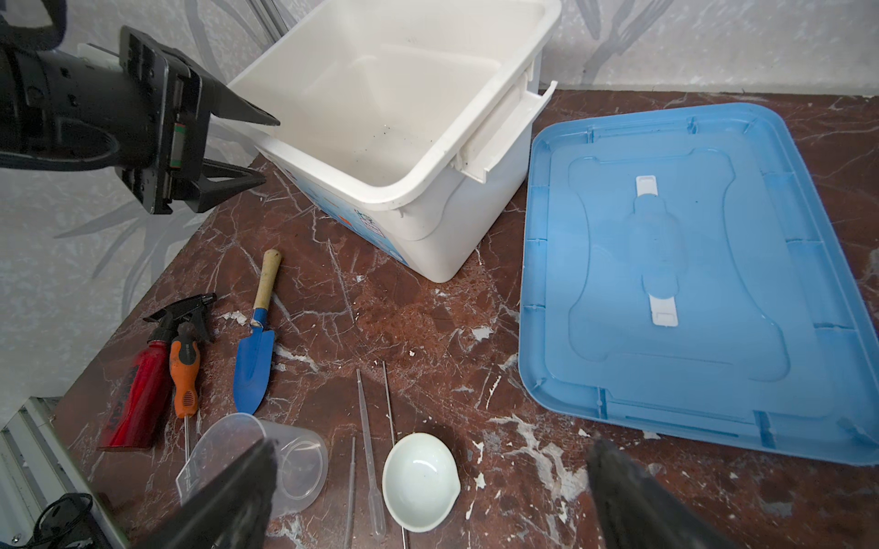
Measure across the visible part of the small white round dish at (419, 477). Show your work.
Real size ≈ 6.6 cm
Edges: (382, 490), (457, 474)
Size in the image = √((457 - 382)² + (490 - 474)²) = 77 px
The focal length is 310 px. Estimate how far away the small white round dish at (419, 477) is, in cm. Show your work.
Depth = focal length × real size / size in the image = 310 × 6.6 / 77 = 26.6 cm
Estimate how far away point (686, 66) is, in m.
0.404
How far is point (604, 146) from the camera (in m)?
0.381
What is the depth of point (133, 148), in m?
0.203
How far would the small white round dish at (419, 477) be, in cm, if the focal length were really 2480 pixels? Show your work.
Depth = focal length × real size / size in the image = 2480 × 6.6 / 77 = 212.6 cm
